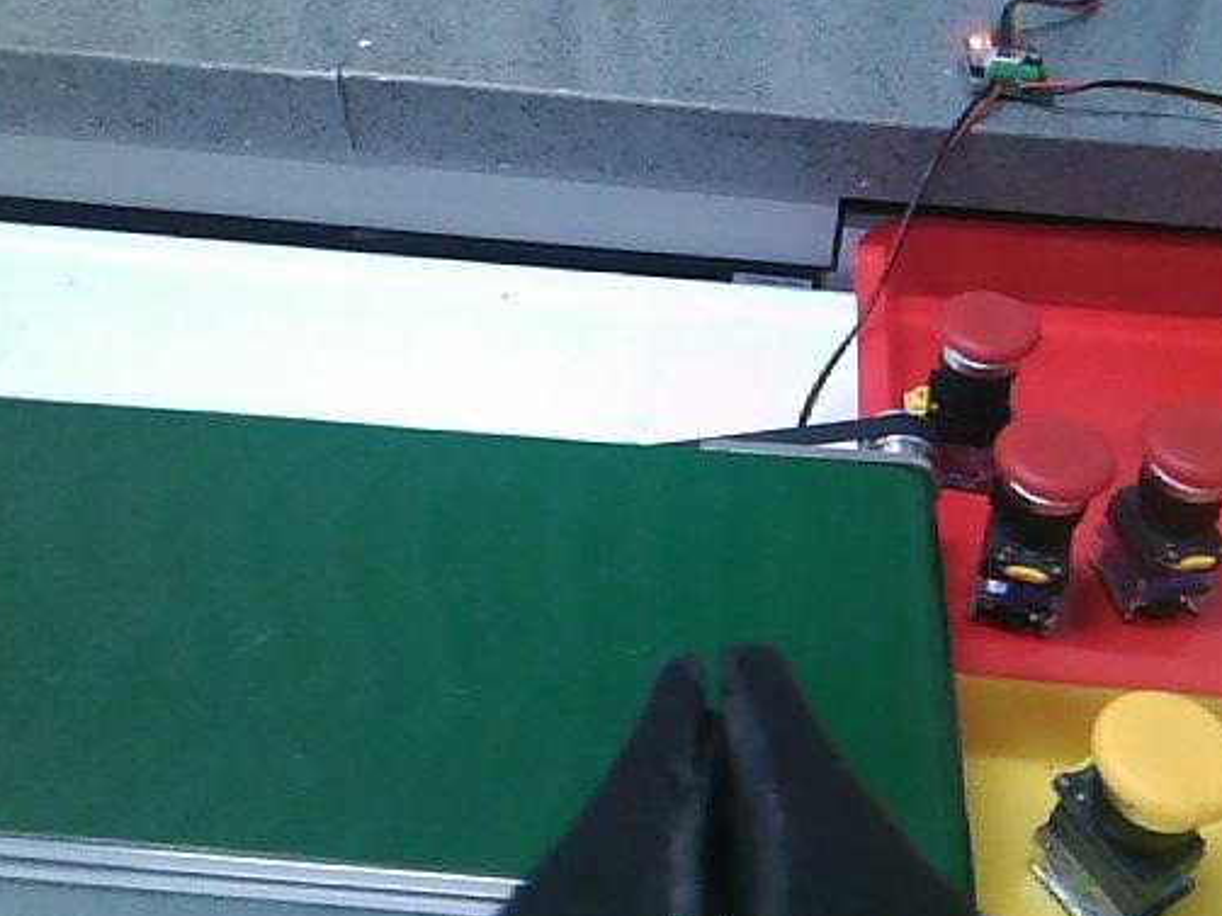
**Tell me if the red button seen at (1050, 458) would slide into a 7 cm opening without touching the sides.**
Yes

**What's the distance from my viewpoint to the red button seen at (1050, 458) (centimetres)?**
38.2 cm from the camera.

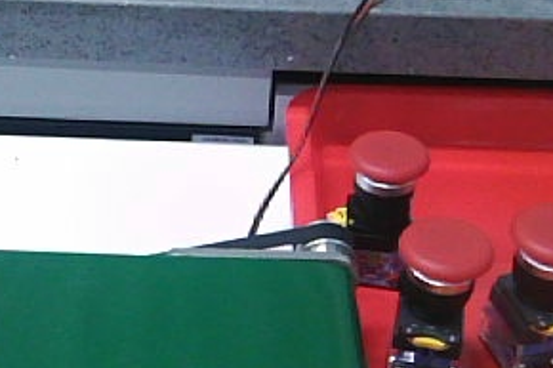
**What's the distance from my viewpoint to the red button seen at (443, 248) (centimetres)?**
38.6 cm from the camera.

